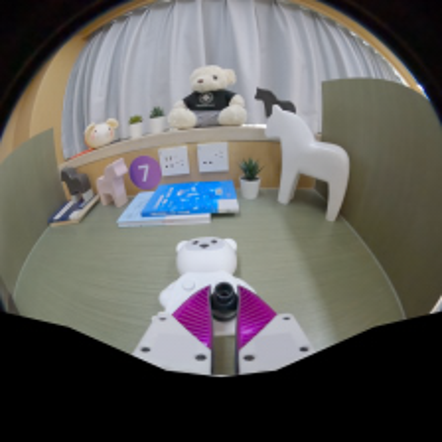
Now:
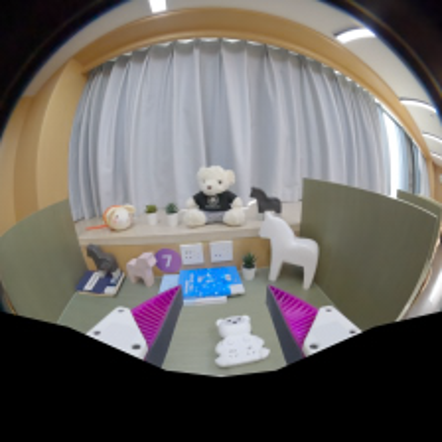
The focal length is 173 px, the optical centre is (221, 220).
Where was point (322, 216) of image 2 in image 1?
[350, 118]
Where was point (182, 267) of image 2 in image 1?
[161, 180]
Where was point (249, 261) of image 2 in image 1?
[250, 171]
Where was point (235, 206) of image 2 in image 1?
[234, 103]
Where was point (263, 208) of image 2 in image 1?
[272, 110]
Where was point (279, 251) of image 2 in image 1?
[292, 156]
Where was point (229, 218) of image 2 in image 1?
[226, 115]
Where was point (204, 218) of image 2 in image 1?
[193, 118]
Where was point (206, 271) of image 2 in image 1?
[191, 185]
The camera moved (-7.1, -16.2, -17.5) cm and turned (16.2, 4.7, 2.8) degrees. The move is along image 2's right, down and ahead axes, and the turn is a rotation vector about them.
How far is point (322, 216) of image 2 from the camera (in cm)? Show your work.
In image 1: (350, 118)
Lens distortion: too large to triangulate
Estimated depth: about 53.2 cm
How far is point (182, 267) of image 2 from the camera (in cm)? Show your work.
In image 1: (161, 180)
Lens distortion: small
With the camera's turn undone = (161, 180) rotated by (-16.2, -4.7, -2.8) degrees = (145, 232)
Shift in x = 145 - 182 = -37 px
Pixels from centre = 145 - 221 = -76 px
Depth = (focal length * move right - pixels from centre * move ahead) / shift = (173 * (-7.1) - (-76) * (-17.5)) / (-37) = (-1228.3 - 1330) / (-37) = -2558.3 / (-37) = 69.1 cm
